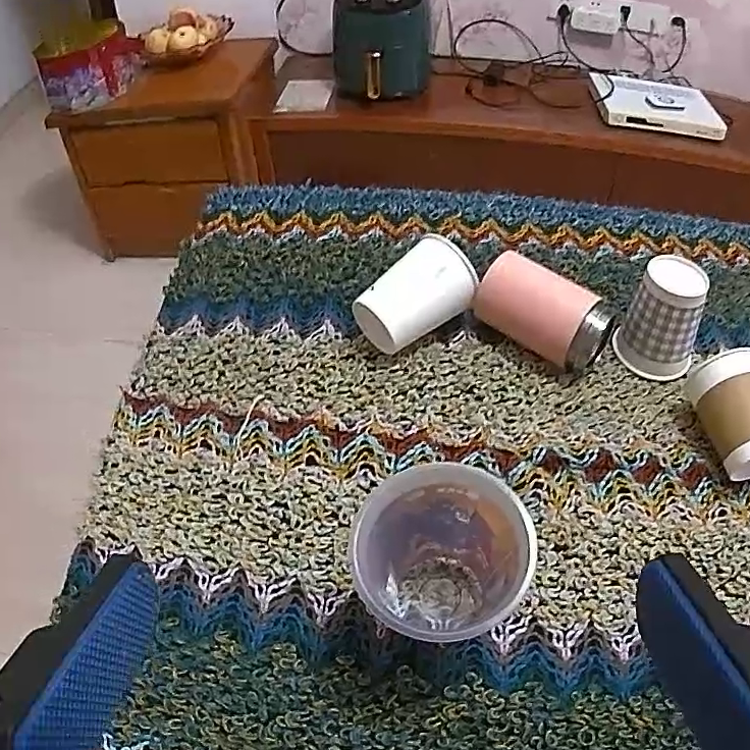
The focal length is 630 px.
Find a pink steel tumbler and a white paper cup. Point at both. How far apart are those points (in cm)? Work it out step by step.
Pink steel tumbler: pixel (544, 321), depth ≈ 47.2 cm
White paper cup: pixel (415, 309), depth ≈ 48.2 cm
Gap across the image ≈ 10.0 cm
Depth gap = 48.2 - 47.2 = 1.0 cm
Distance = sqrt(gap across the image^2 + depth gap^2) = sqrt(10.0^2 + 1.0^2) = 10.0 cm
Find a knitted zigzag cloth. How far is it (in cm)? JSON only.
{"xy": [287, 727], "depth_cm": 33.9}
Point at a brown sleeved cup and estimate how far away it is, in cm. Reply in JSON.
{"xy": [738, 413], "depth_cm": 40.9}
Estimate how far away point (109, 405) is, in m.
1.30
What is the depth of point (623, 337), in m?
0.50
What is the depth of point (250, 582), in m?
0.40
